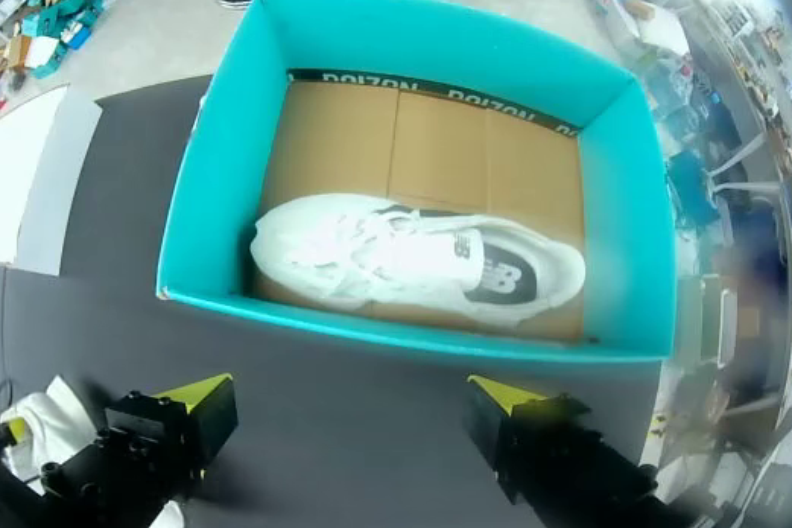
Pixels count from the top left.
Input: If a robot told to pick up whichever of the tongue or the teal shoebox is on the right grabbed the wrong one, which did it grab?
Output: the teal shoebox
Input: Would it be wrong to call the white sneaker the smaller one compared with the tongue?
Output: yes
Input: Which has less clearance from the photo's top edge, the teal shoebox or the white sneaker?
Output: the teal shoebox
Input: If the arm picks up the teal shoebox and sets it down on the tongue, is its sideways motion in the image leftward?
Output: no
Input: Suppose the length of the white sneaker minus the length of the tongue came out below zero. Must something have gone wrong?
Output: yes
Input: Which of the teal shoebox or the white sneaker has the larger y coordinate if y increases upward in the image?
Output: the teal shoebox
